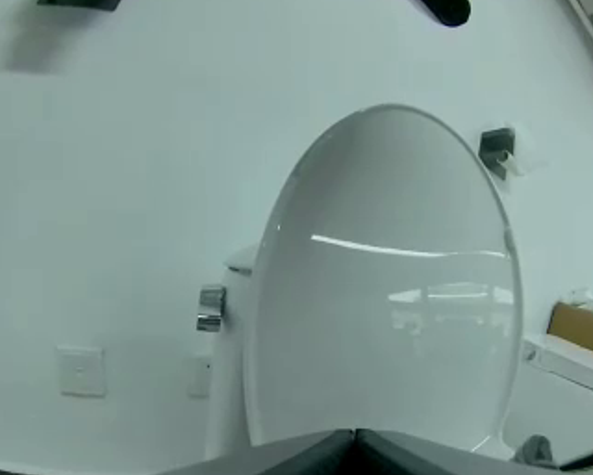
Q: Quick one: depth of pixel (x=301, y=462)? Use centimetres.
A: roughly 6.9cm
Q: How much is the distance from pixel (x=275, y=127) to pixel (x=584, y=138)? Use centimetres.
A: roughly 160.4cm
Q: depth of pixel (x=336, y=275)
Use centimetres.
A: roughly 24.0cm
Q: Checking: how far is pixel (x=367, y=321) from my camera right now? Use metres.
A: roughly 0.243m
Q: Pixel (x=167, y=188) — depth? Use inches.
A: roughly 19.3in
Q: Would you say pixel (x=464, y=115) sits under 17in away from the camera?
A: nope
